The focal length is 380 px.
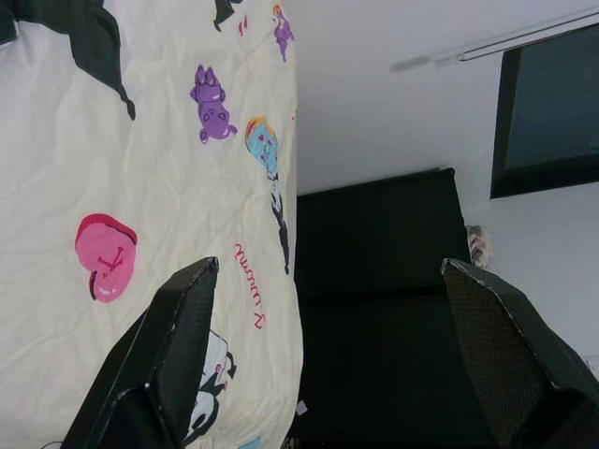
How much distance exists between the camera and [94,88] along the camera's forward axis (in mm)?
315

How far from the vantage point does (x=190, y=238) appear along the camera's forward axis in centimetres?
44.2

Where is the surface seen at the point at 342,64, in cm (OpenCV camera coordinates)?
(11.1, -41.9, 102.1)

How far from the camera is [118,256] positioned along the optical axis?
32.5cm

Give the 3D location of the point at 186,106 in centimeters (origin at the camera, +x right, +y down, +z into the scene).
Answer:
(-14.8, -14.0, 47.2)

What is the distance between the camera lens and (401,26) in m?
0.931

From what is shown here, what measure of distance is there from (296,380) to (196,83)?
560 mm

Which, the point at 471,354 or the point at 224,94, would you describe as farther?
the point at 224,94

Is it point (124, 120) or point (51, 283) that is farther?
point (124, 120)

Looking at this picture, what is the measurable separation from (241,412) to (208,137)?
40.7 cm

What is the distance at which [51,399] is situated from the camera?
0.266 metres

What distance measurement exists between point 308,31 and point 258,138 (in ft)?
1.367

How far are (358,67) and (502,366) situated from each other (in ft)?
3.480

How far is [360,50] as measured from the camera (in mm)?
986

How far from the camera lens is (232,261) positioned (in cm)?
53.7

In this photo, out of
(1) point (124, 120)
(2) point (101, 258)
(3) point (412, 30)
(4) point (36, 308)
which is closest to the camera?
(4) point (36, 308)

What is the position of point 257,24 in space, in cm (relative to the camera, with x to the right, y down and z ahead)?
(-8.8, -37.7, 72.7)

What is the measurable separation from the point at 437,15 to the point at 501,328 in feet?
3.346

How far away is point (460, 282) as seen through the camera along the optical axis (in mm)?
100

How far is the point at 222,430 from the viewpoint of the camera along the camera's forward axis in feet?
1.668

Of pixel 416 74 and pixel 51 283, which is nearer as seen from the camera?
pixel 51 283

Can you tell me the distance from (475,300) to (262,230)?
1.901 ft

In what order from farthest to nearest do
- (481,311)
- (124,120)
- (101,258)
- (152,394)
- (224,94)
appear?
(224,94), (124,120), (101,258), (481,311), (152,394)
